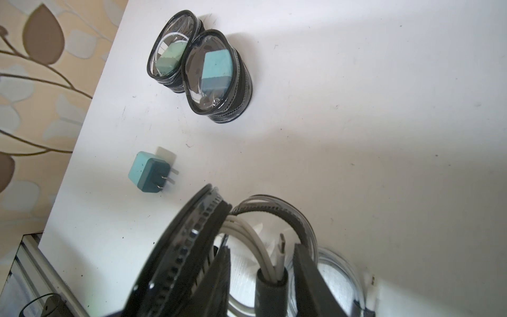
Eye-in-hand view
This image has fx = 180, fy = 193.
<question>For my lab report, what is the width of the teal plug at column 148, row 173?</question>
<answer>Around 4.7 cm across.</answer>
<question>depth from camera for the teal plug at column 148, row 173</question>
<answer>Somewhere near 22.7 cm.</answer>
